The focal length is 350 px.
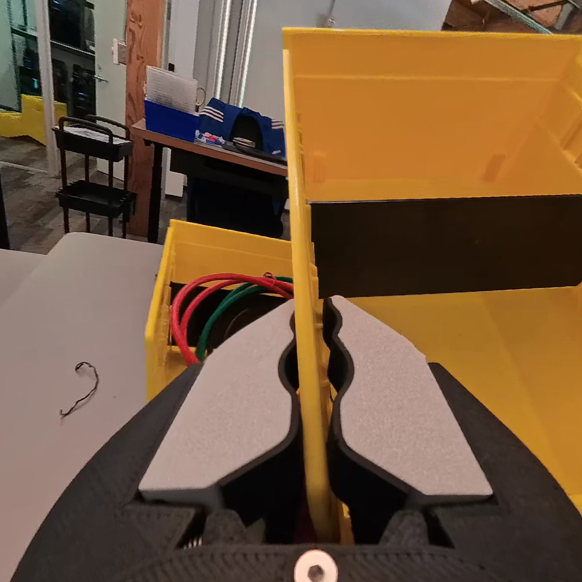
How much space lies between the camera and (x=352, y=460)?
0.064 m

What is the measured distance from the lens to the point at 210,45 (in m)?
3.973

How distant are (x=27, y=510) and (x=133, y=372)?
0.142 metres

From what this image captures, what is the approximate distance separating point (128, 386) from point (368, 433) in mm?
307

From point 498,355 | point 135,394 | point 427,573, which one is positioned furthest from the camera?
point 135,394

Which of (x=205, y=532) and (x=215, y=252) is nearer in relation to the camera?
(x=205, y=532)

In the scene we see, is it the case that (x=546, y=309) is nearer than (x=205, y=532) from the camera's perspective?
No

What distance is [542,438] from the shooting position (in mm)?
166

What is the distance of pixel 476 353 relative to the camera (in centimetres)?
19.8

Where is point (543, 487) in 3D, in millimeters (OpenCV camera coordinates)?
(46, 36, 57)

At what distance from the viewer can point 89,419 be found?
27.9 cm

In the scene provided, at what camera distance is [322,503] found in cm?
8.1

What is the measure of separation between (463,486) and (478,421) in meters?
0.018

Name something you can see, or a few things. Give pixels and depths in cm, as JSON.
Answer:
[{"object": "large yellow bin", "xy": [443, 131], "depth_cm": 28.6}, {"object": "grey table", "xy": [14, 366], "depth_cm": 31.6}, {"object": "black divider", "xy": [466, 244], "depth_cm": 19.4}, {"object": "smaller yellow bin", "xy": [217, 239], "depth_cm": 48.7}]

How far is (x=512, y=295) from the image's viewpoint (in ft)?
0.731

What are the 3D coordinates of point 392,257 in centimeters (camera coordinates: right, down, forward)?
(5.7, -1.8, 19.7)

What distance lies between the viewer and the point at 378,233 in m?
0.185

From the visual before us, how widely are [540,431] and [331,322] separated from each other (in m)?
0.144
